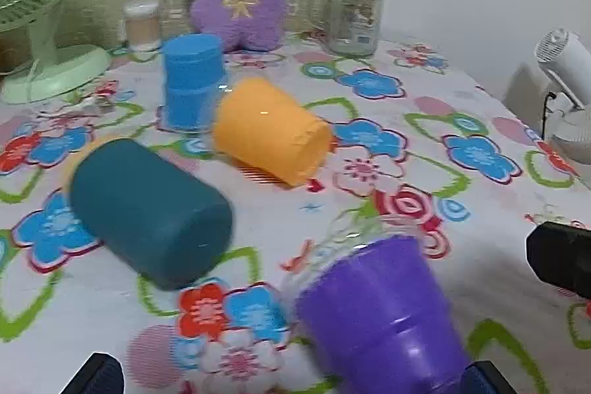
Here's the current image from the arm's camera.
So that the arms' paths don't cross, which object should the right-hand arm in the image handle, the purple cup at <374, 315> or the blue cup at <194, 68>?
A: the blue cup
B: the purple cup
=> B
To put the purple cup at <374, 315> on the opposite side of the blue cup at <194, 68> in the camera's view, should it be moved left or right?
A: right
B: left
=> B
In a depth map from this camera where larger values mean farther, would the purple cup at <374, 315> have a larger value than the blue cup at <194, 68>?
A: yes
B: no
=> B
